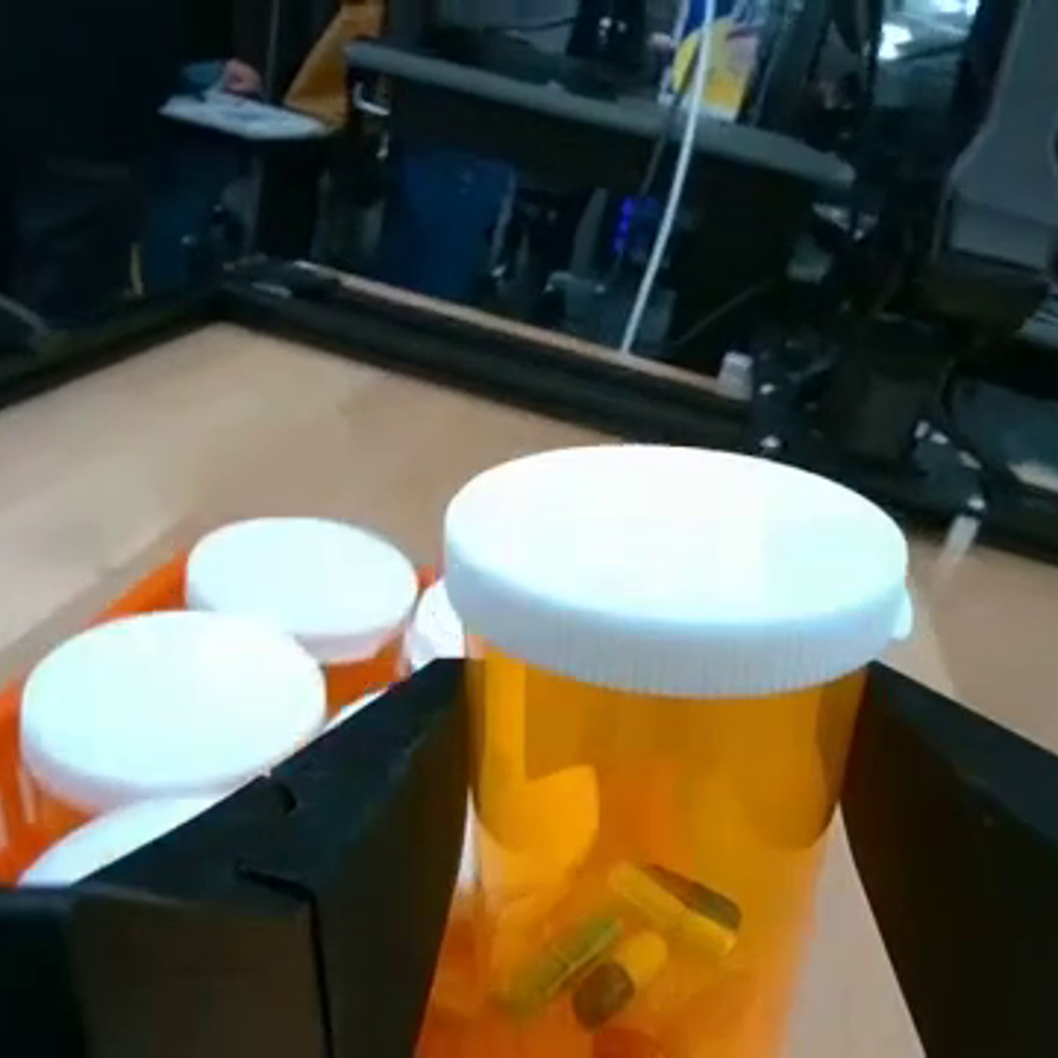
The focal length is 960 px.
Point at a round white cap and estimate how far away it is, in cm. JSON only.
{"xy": [668, 571], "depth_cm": 9.2}
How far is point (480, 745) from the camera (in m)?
0.099
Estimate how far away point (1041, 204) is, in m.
0.431
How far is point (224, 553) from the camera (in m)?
0.196
